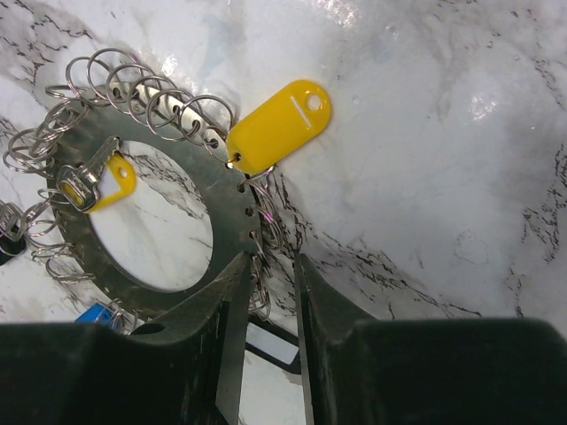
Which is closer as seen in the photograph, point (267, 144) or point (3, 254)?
point (267, 144)

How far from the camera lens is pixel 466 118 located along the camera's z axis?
0.119 meters

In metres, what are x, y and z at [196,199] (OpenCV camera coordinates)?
(-0.044, -0.007, 0.172)

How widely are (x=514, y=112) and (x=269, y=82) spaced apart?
0.288 ft

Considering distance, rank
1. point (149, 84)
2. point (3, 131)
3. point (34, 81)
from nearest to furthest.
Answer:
point (149, 84) < point (34, 81) < point (3, 131)

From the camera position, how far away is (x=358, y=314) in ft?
0.271

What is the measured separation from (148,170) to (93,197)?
4.0 cm

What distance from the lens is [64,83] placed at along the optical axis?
17.5 cm

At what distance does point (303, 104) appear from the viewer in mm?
134

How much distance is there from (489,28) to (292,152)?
0.259ft

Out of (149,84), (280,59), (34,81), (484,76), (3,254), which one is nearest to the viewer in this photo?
(484,76)

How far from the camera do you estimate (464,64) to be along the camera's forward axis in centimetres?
11.4

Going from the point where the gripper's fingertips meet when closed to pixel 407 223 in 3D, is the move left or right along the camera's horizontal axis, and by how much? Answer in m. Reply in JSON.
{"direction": "right", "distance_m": 0.055}

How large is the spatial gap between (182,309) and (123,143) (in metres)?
0.120

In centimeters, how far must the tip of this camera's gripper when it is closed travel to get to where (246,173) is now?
3.9

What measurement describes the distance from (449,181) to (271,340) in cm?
11.9

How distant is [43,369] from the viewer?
3.1 cm

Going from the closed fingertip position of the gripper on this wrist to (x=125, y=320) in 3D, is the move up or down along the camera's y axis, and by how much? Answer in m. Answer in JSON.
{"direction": "down", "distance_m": 0.049}

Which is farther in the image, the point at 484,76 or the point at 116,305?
the point at 116,305

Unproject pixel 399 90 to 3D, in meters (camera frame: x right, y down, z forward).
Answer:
(0.040, -0.044, 0.124)

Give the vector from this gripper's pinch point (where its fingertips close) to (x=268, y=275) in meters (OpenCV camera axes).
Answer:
(-0.002, 0.009, 0.011)

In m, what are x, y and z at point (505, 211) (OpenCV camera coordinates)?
(0.080, -0.001, 0.126)

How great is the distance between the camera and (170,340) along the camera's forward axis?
61mm

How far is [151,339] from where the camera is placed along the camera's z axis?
6.2 centimetres

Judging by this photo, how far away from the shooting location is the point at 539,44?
0.106 meters

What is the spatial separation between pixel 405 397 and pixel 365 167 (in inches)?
4.54
